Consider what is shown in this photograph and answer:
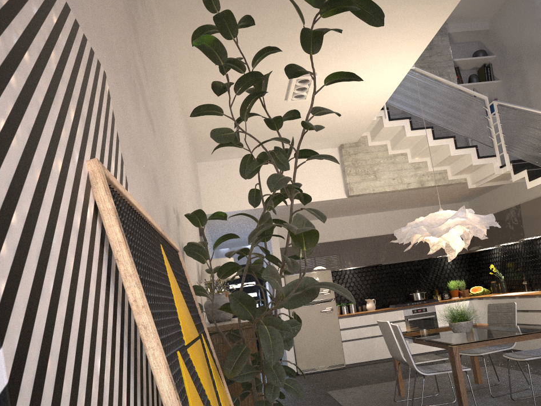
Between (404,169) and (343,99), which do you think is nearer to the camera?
(343,99)

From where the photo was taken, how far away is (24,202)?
0.64 m

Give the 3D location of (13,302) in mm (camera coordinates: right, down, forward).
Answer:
(-273, 106, 537)

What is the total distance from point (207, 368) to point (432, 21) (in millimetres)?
3938

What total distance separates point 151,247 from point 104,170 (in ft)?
1.54

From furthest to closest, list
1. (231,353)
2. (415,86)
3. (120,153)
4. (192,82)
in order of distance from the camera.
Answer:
(415,86)
(192,82)
(231,353)
(120,153)

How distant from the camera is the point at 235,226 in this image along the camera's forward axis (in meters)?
9.12

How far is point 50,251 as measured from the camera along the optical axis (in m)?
0.69

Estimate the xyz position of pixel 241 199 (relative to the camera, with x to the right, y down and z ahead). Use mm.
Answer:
(-436, -46, 7761)

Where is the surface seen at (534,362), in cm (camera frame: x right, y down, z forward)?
(358, 216, 669)

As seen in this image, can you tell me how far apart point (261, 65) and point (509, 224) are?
16.9 ft

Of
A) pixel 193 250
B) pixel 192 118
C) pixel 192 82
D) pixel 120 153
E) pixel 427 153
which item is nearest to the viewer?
pixel 120 153

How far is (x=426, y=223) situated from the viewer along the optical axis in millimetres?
4990

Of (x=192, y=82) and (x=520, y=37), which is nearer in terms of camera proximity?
(x=192, y=82)

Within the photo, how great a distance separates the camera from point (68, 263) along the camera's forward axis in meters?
0.76

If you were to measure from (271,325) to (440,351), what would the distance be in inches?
295

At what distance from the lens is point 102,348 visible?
0.83 metres

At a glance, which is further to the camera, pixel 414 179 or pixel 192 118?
pixel 414 179

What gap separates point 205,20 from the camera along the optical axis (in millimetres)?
4112

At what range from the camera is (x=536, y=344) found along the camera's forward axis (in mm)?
7106

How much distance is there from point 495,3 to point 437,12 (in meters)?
4.54

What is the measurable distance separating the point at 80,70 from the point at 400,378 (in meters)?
5.48

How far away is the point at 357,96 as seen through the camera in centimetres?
608
